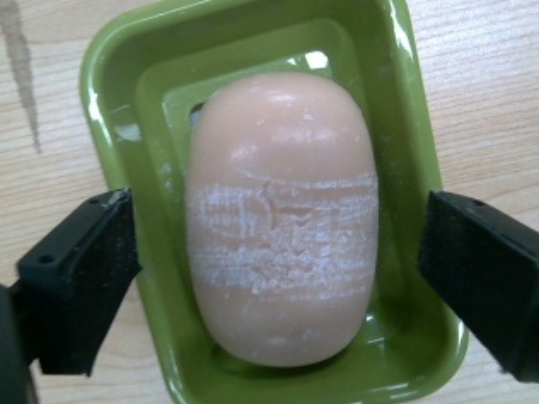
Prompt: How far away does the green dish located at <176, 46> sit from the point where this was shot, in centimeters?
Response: 11.3 cm

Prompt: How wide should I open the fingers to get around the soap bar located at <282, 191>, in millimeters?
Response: 53 mm

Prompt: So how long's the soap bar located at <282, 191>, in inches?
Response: 3.3 in

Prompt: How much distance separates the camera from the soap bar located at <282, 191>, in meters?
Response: 0.086 m

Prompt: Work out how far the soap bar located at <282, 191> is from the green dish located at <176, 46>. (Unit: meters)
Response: 0.060 m

